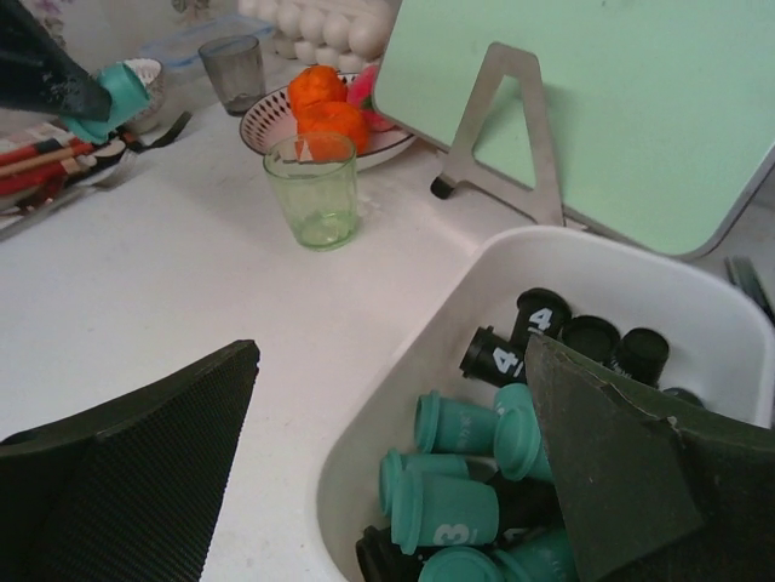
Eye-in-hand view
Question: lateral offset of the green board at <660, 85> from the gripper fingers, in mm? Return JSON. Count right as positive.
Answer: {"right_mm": 174}

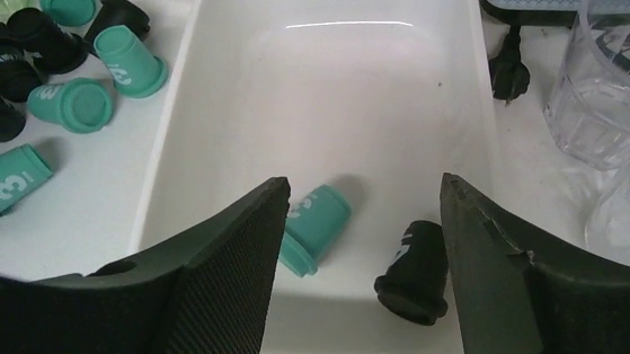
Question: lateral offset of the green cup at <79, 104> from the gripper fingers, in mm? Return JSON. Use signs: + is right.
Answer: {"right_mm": -174}

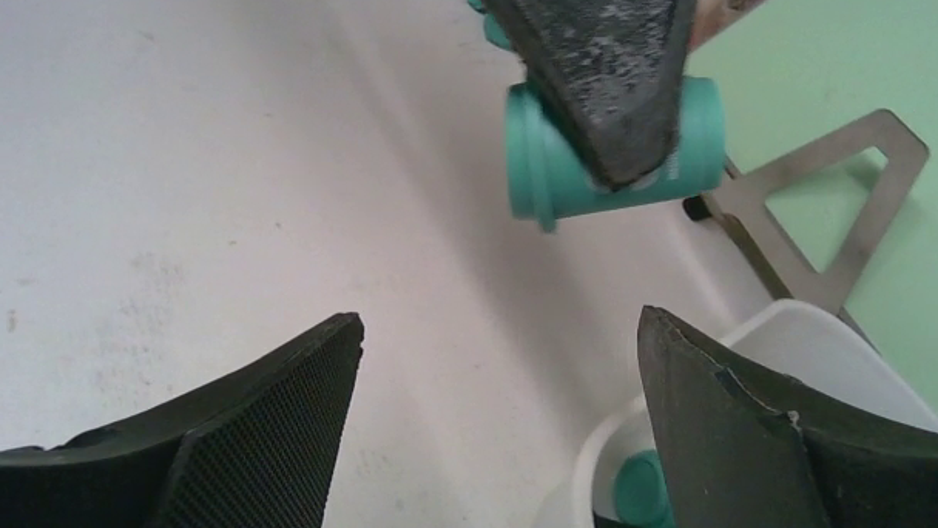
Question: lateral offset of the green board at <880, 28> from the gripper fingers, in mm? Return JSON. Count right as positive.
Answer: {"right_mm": 277}

